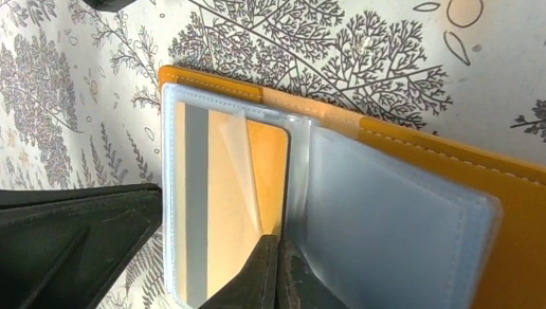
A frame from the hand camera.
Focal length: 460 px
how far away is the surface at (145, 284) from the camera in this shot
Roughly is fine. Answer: From the viewpoint of this photo, the surface at (145, 284) is 25 cm away.
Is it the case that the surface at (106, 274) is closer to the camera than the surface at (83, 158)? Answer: Yes.
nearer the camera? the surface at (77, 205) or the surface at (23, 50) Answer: In the depth comparison of the surface at (77, 205) and the surface at (23, 50), the closer one is the surface at (77, 205).
